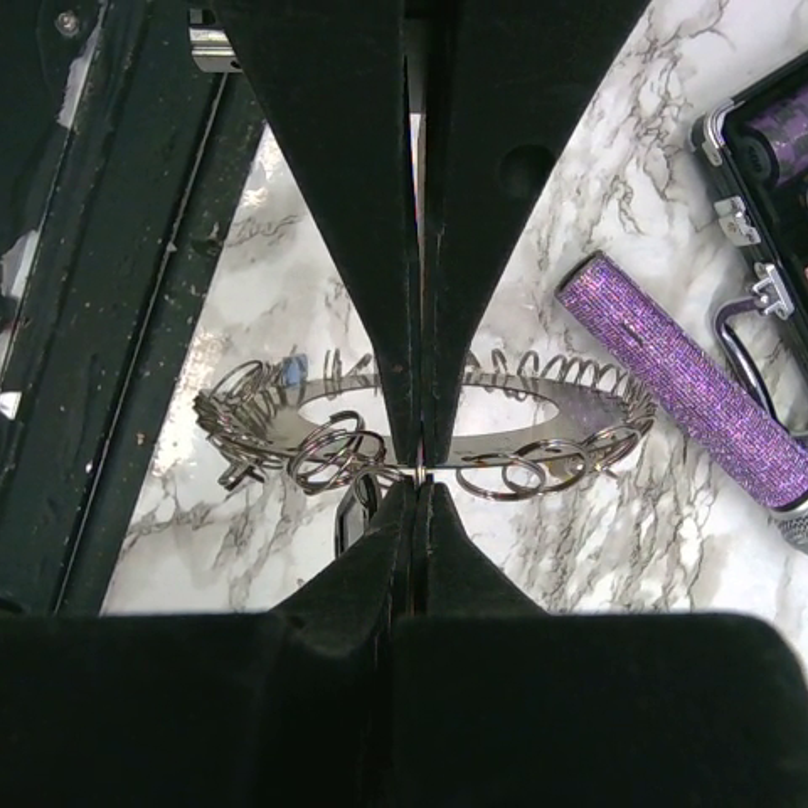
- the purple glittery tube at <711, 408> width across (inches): 1.4
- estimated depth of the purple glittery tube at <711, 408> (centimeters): 37.0
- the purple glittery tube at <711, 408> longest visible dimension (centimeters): 18.6
